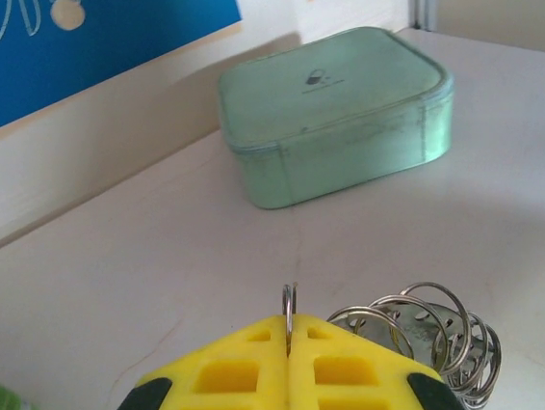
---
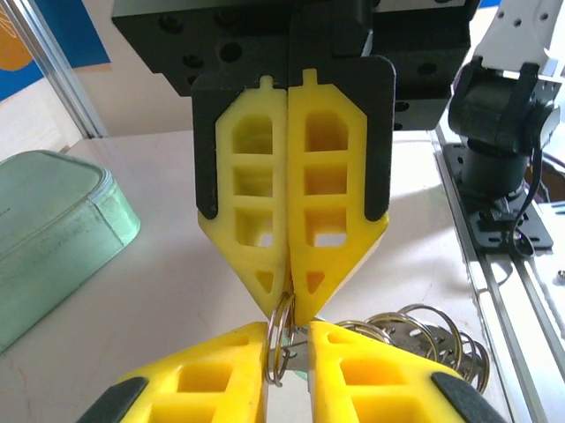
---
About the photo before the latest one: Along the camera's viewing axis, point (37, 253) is 482mm out.
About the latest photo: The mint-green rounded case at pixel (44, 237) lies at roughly 363mm from the camera.
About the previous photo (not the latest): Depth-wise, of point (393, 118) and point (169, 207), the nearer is point (393, 118).
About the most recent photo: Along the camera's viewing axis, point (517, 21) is 295mm out.
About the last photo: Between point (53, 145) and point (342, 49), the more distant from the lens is point (53, 145).
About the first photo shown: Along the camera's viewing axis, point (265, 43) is 625mm out.
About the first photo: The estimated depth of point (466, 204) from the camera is 373mm.
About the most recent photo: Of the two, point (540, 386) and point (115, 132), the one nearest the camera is point (540, 386).
